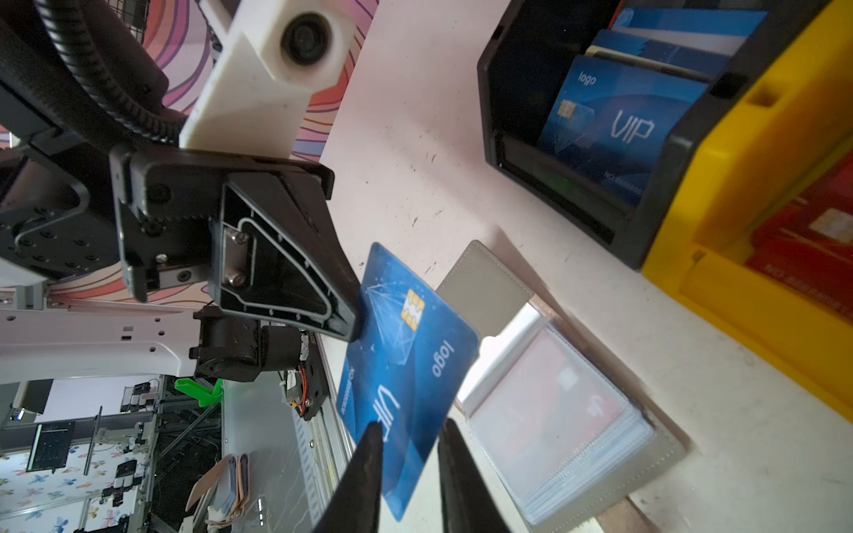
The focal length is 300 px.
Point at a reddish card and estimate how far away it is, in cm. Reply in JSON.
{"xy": [553, 401], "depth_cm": 18.2}
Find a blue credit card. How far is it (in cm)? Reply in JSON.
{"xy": [405, 351], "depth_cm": 10.6}
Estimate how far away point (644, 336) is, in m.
0.161
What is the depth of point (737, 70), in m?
0.091
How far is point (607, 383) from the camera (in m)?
0.163
